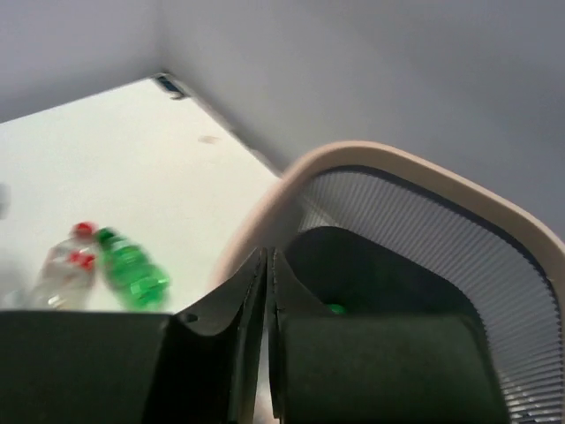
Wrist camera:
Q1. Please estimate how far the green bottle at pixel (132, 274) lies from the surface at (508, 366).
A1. Straight line: 45.3 centimeters.

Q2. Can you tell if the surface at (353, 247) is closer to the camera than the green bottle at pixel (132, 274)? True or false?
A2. true

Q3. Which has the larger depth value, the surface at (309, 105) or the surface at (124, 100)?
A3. The more distant is the surface at (124, 100).

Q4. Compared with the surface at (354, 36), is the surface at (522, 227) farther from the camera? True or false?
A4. false

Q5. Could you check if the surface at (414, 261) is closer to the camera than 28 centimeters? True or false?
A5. false

